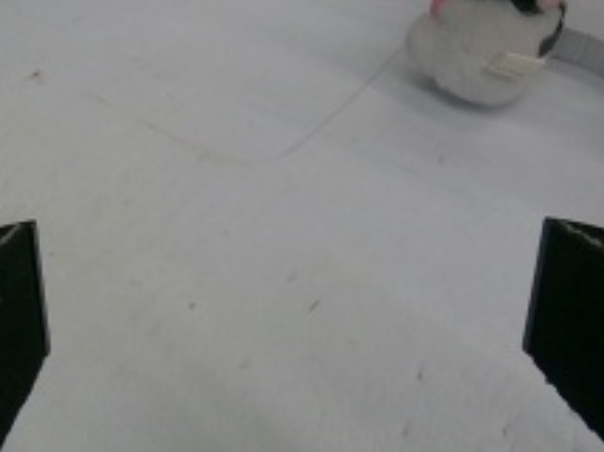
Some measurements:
(1) Report the depth difference of the spot at pixel <529, 136> with respect to the spot at pixel <487, 355>.
Solution: 0.067 metres
(2) What's the 3D distance the spot at pixel <26, 282> to the spot at pixel <26, 428>?
Solution: 0.125 metres
(3) The spot at pixel <26, 428> is how far from the camera?
Solution: 0.189 metres
(4) distance from camera to the spot at pixel <456, 366>?
Solution: 0.197 metres
(5) The spot at pixel <307, 360> is how far from the camera?
Solution: 0.201 metres
(6) Please report the distance between the lens and the spot at pixel <26, 282>.
Solution: 0.090 metres
(7) What distance separates the spot at pixel <537, 343> from the camera?
Solution: 0.105 metres
